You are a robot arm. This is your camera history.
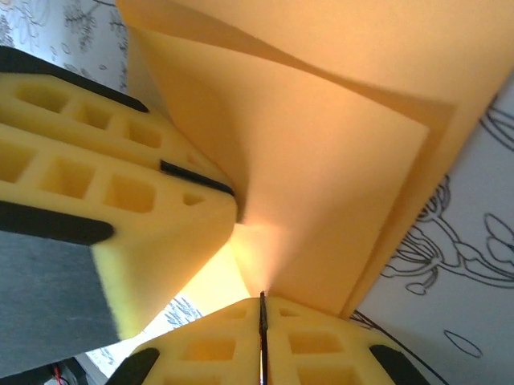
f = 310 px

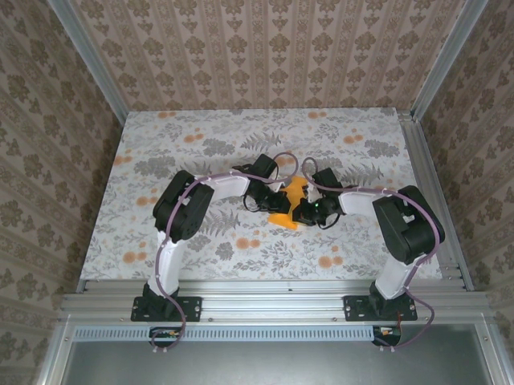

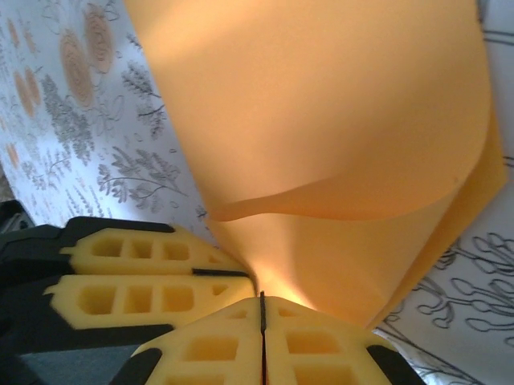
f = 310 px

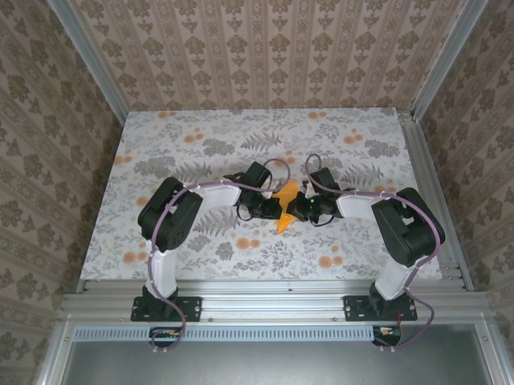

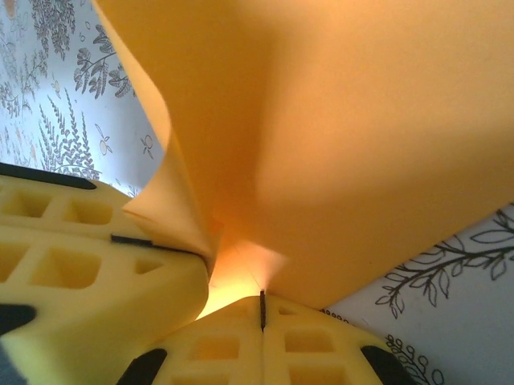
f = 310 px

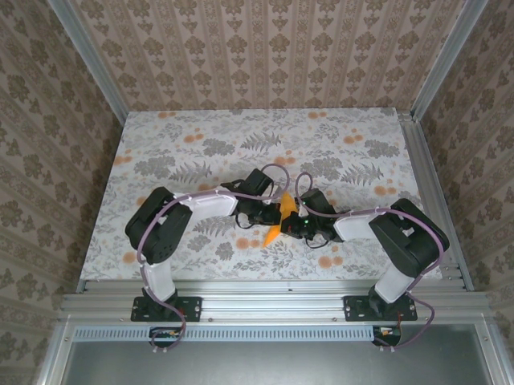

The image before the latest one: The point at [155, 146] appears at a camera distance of 125 mm.
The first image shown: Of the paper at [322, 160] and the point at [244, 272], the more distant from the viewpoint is the point at [244, 272].
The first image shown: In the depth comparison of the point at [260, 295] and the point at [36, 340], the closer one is the point at [36, 340].
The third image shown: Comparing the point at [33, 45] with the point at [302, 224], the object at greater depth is the point at [33, 45].
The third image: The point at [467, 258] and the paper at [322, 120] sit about 44 mm from each other.
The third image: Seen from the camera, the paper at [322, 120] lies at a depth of 78 mm.
